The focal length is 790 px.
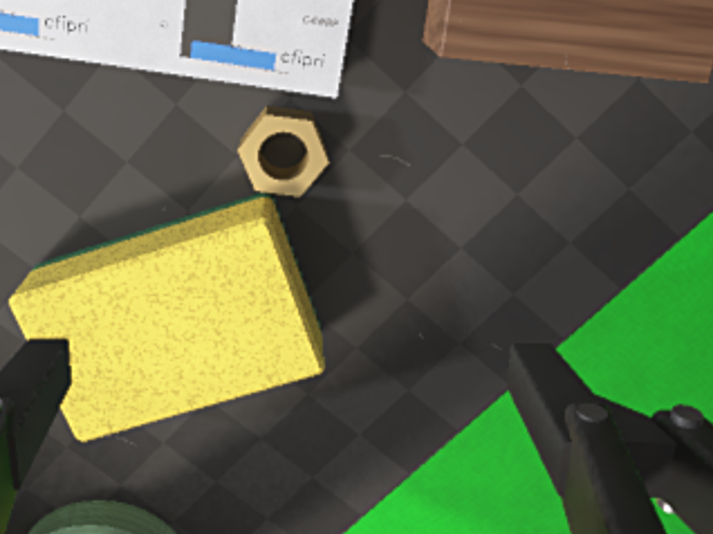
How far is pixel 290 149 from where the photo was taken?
329 mm

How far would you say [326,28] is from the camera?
0.29 m

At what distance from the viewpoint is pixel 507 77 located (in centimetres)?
32.3

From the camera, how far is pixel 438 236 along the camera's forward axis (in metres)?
0.35

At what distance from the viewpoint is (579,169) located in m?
0.34

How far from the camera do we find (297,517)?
409 millimetres

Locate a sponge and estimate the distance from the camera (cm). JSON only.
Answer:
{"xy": [176, 317], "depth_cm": 31.9}

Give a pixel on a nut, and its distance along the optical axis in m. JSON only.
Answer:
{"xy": [283, 176], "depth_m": 0.322}

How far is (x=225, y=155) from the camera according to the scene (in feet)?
1.08

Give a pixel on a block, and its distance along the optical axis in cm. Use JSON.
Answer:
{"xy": [575, 16], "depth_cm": 27.5}
